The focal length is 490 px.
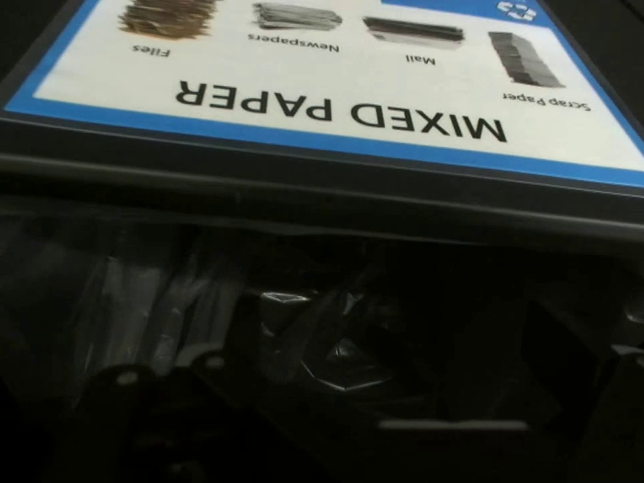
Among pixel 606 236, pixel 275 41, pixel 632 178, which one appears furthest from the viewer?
pixel 275 41

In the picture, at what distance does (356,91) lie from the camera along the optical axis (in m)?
0.24

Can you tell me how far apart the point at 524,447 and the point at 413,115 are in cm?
16.8

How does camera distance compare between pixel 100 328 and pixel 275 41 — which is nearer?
pixel 275 41

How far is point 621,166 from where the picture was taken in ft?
0.75

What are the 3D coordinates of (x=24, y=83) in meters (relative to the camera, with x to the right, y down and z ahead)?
(-0.123, -0.065, 0.198)

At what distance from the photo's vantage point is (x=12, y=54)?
21.1cm

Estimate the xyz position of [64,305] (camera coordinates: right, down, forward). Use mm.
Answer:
(-186, 46, 348)

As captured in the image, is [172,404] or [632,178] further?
[632,178]

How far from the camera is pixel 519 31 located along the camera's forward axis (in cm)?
31.6

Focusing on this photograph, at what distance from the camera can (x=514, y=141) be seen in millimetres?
228

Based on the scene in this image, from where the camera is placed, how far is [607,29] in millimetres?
346

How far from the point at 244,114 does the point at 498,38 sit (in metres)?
0.18

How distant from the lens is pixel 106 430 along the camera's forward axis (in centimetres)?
8.9

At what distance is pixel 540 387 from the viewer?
0.36 metres

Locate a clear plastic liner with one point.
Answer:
(151, 302)

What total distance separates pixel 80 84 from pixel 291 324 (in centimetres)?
41.2

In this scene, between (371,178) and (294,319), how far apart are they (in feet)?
1.34
